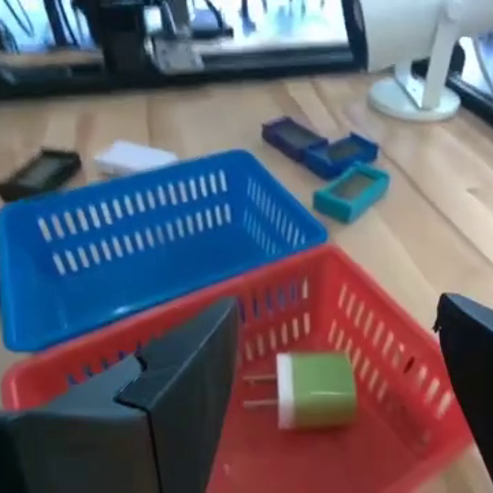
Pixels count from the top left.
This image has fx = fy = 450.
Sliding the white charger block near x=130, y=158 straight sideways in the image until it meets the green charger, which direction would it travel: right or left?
Right.
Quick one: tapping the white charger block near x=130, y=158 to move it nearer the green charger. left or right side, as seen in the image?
Left.
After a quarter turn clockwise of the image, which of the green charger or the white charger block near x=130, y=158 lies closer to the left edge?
The green charger.
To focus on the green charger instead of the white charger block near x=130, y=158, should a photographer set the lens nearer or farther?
Nearer.
